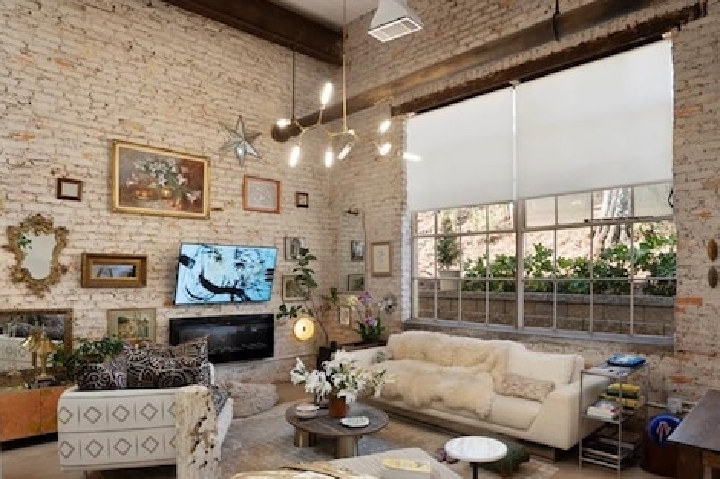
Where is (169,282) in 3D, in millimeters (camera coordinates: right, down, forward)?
(-2394, 562, 6265)

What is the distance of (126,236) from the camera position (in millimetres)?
5996

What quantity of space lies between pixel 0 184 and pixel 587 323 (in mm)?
6306

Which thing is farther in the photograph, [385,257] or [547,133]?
[385,257]

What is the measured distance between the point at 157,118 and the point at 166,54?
84 cm

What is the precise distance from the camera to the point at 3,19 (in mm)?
5393

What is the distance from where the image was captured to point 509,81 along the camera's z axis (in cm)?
558

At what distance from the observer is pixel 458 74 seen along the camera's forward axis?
19.1 ft

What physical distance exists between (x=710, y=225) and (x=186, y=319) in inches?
232

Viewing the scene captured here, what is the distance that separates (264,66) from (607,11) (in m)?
4.80

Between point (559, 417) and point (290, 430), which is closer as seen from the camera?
point (559, 417)

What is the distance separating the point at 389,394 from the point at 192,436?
2.19 meters

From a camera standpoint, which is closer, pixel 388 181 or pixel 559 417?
pixel 559 417

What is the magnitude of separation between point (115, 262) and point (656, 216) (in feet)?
19.4

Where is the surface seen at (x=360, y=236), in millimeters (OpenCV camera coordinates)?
(33, -33, 7448)

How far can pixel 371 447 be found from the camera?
4274 millimetres

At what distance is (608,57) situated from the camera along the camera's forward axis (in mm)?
4822

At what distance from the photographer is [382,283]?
706 cm

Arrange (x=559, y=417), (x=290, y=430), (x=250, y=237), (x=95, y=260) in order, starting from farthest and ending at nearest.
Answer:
1. (x=250, y=237)
2. (x=95, y=260)
3. (x=290, y=430)
4. (x=559, y=417)

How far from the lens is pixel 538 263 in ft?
17.7

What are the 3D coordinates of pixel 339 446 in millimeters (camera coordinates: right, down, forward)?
(-164, 1709, 3855)

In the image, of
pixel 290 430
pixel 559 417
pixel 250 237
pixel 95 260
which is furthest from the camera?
pixel 250 237

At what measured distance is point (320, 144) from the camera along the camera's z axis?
26.1 feet
